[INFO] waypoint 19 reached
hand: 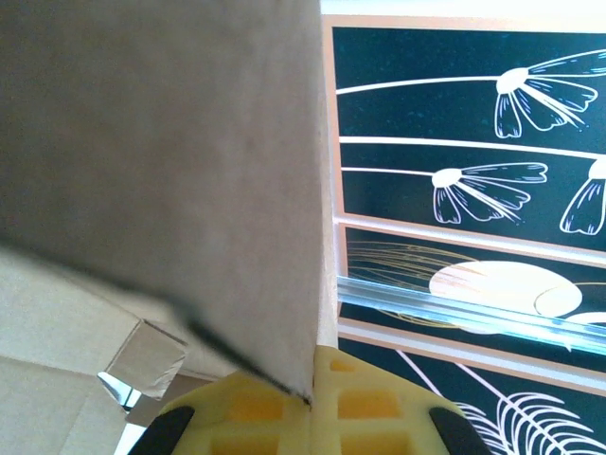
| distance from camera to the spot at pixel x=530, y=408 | 68.2 cm |
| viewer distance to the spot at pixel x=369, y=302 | 80.8 cm |
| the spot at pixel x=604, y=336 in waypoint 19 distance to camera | 71.3 cm |
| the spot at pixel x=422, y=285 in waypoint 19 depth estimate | 75.1 cm |
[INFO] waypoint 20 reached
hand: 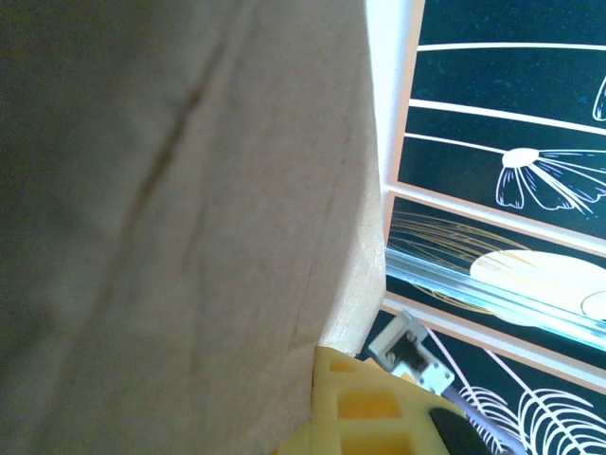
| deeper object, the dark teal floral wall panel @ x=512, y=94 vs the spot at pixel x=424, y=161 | the spot at pixel x=424, y=161 |
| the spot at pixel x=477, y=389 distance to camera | 69.3 cm |
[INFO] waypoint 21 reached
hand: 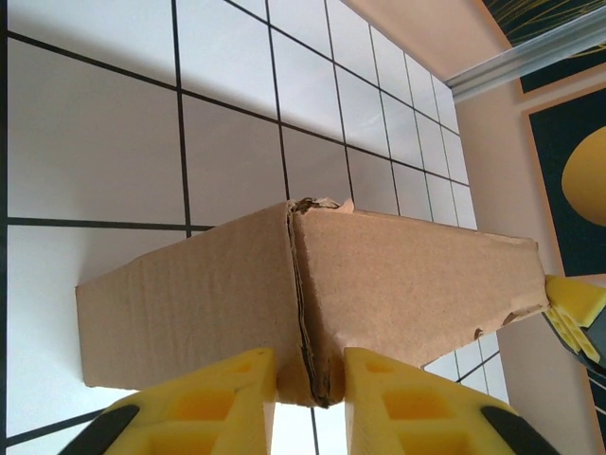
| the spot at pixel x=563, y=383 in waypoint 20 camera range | 67.8 cm |
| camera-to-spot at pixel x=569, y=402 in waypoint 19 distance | 67.8 cm |
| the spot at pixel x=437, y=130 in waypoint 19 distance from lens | 40.9 cm |
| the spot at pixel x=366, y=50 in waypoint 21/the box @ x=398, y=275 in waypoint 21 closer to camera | the box @ x=398, y=275 in waypoint 21 |
